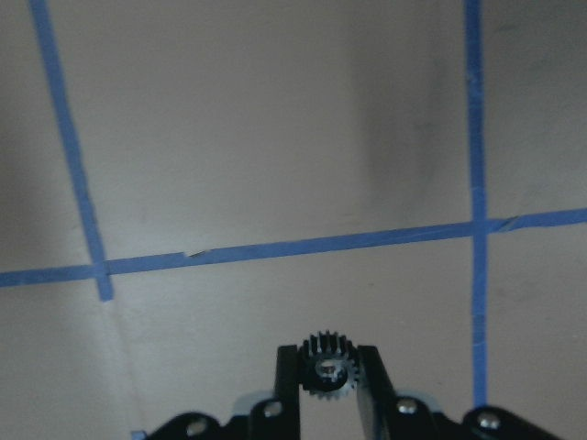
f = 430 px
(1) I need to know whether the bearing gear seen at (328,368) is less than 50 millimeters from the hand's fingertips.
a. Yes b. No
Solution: a.
